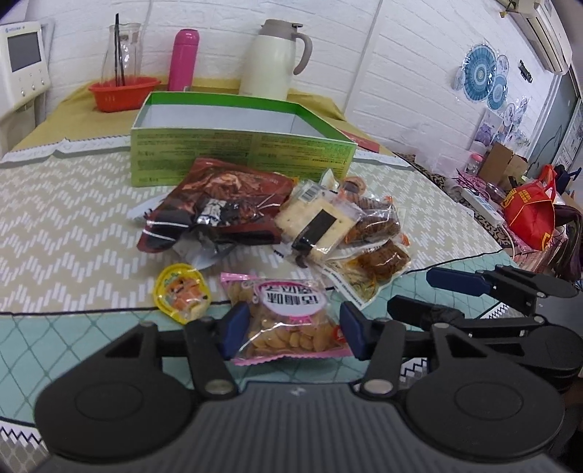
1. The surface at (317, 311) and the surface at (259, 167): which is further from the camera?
the surface at (259, 167)
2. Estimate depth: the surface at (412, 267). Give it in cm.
~28.3 centimetres
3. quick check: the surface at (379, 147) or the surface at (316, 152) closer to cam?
the surface at (316, 152)
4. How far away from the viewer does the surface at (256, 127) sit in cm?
~47.7 centimetres
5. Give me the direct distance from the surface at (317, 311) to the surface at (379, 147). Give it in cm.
~61.9 centimetres
